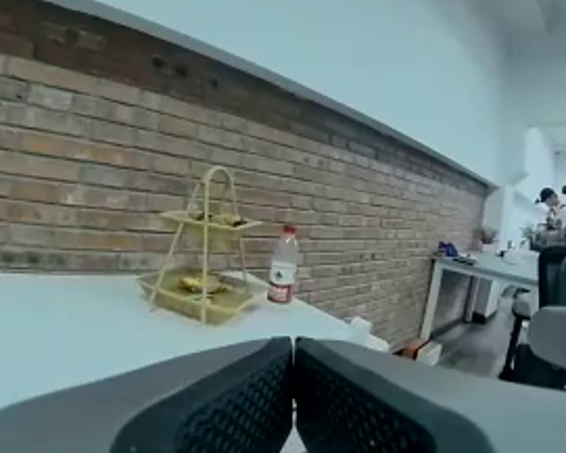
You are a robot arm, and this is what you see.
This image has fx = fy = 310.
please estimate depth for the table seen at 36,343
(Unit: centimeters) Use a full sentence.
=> Measured from the camera, the table seen at 36,343 is 45.1 centimetres away.
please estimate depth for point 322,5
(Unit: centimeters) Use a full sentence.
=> Measured from the camera, point 322,5 is 97.5 centimetres away.
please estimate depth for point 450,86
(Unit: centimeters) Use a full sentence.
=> Measured from the camera, point 450,86 is 170.8 centimetres away.
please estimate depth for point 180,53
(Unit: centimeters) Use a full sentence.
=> Measured from the camera, point 180,53 is 84.2 centimetres away.
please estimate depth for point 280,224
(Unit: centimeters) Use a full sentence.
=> Measured from the camera, point 280,224 is 121.1 centimetres away.
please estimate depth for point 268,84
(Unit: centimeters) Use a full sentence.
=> Measured from the camera, point 268,84 is 105.5 centimetres away.
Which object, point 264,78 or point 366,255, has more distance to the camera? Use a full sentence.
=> Given point 264,78 and point 366,255, the farther one from the lens is point 366,255.
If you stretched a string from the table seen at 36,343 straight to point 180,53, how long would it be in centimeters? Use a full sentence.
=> The vector from the table seen at 36,343 to point 180,53 has a length of 82.9 centimetres.
